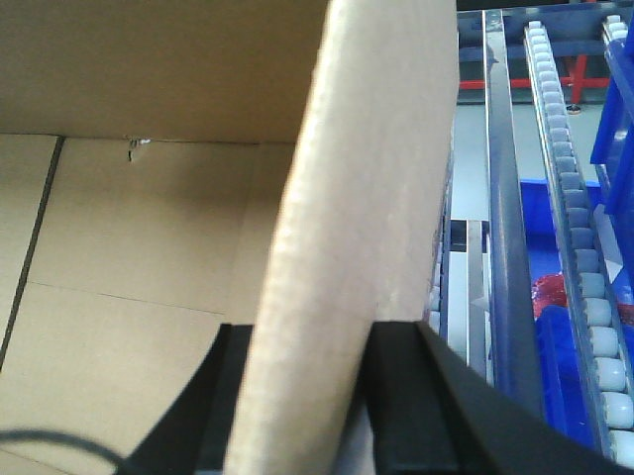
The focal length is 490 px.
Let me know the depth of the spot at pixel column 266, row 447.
6.9 cm
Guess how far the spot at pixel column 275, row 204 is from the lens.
35.9 cm
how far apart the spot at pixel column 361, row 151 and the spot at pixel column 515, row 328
39.7 cm
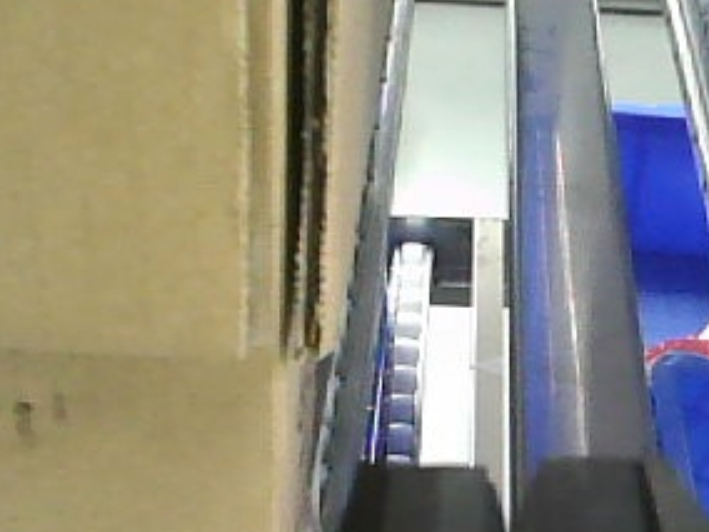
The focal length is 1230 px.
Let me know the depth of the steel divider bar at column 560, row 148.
43.7 cm
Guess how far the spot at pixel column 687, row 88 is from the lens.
55.0 cm
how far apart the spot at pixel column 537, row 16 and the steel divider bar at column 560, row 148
9.6 cm
